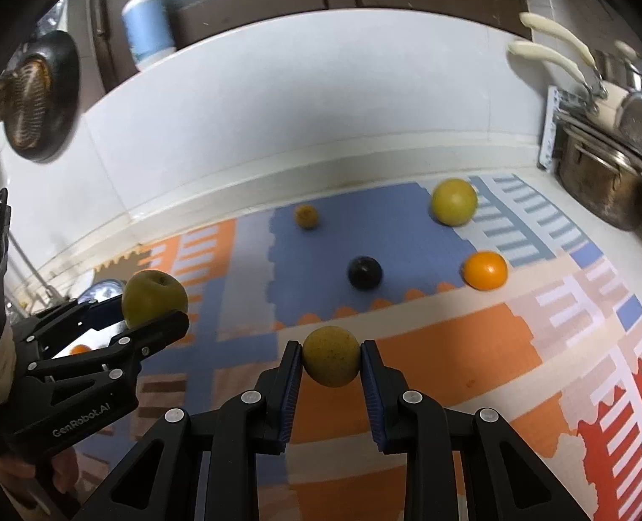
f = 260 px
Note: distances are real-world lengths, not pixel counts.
Prompt: What's the length of the vector from the spot at 473,172 to the spot at 426,137? A rough figure will do. Tell me briefly.
Response: My estimate is 9 centimetres.

Prompt: Is the camera more than 8 centimetres away from the spot at 478,345?
Response: yes

Prompt: What is the distance between the spot at 172,106 and the spot at 478,345, measured point to point? A rough figure will do. Tell me briefly.
Response: Around 41 centimetres, point to point.

Prompt: is the spot at 172,106 more distant from the lens than the spot at 426,137
Response: no

Prompt: From where this photo was taken, how far away is the spot at 162,265? A rough figure will do. Tell me briefly.
Response: About 29 centimetres from the camera.

